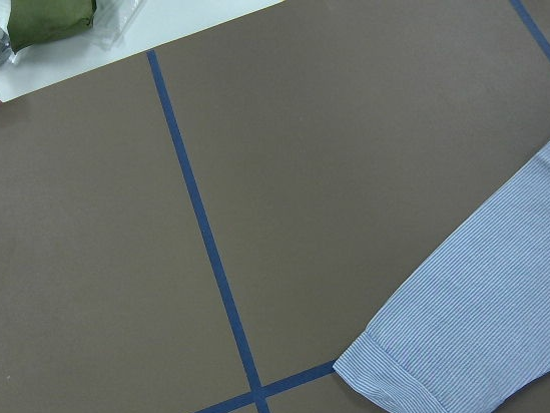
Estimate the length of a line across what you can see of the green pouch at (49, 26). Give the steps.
Actual size: about 11.3 cm
Endpoints: (8, 26), (91, 26)
Apparent size = 91 - 8 = 83 px
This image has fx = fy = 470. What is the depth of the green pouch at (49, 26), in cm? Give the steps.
Depth = focal length * actual size / apparent size = 470 * 11.3 / 83 = 64.0 cm
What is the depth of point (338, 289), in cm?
43.1
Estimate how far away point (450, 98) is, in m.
0.48
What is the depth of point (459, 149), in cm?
46.2
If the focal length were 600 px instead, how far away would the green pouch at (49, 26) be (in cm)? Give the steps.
Depth = focal length * actual size / apparent size = 600 * 11.3 / 83 = 81.7 cm
